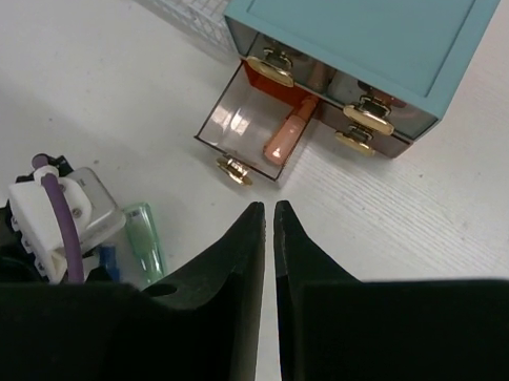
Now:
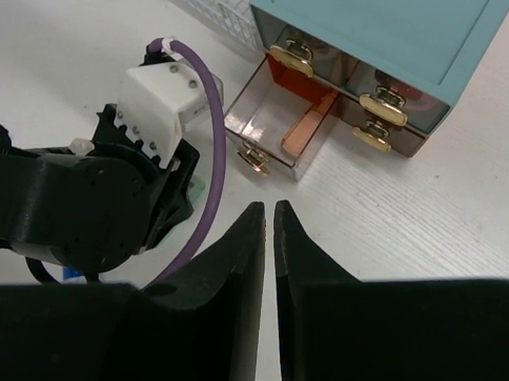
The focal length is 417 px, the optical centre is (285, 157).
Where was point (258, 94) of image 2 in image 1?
[234, 99]
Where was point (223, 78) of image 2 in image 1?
[195, 82]
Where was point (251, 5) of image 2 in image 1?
[225, 15]
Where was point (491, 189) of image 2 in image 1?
[474, 185]
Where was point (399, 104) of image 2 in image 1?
[384, 114]
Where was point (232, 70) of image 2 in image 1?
[205, 73]
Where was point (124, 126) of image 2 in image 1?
moved
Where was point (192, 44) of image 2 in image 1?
[161, 47]
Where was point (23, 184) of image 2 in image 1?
moved
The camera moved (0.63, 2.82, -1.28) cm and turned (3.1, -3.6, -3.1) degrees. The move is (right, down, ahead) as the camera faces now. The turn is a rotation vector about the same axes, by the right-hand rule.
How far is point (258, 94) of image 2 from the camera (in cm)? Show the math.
Match in image 1: (234, 99)
Lens distortion: small
Corrected for the turn = (234, 99) rotated by (-3.1, 3.6, 3.1) degrees = (263, 120)
Parallax in y = 120 - 94 = 26 px
Pixels from centre = 120 - 157 = -37 px
Depth = (focal length × move down - pixels from centre × move ahead) / parallax = (417 × 2.82 - (-37) × (-1.28)) / 26 = (1175.94 - 47.36) / 26 = 1128.58 / 26 = 43.4 cm
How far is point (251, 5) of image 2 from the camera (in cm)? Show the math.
Match in image 1: (225, 15)
Lens distortion: small
Corrected for the turn = (225, 15) rotated by (-3.1, 3.6, 3.1) degrees = (259, 38)
Parallax in y = 38 - 5 = 33 px
Pixels from centre = 38 - 157 = -119 px
Depth = (focal length × move down - pixels from centre × move ahead) / parallax = (417 × 2.82 - (-119) × (-1.28)) / 33 = (1175.94 - 152.32) / 33 = 1023.62 / 33 = 31.0 cm
